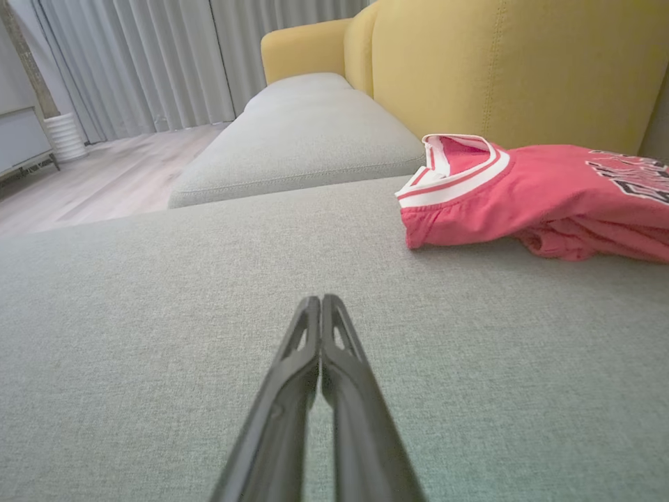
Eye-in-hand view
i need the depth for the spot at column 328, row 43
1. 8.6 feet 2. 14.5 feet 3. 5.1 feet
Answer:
1
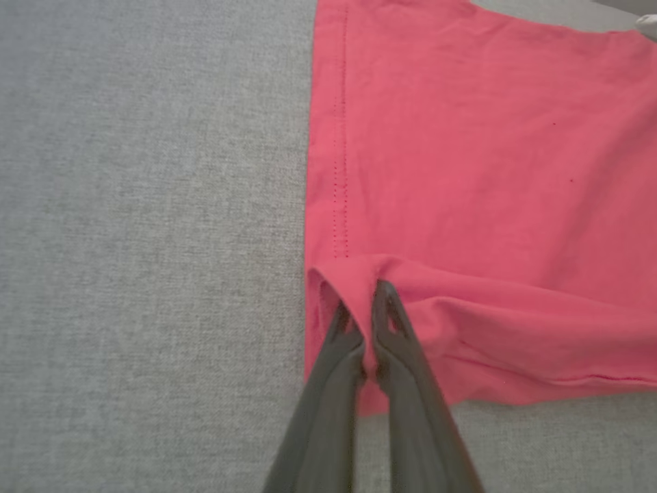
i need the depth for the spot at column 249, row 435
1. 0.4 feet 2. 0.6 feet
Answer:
1
